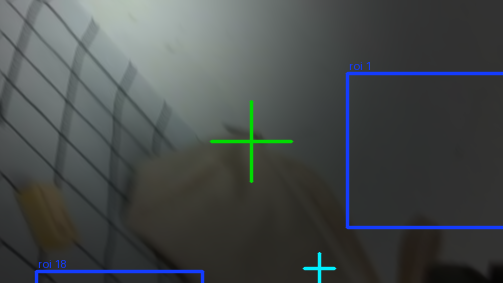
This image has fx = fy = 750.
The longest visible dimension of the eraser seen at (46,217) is 1.5 inches.
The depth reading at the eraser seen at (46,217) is 15.5 inches.
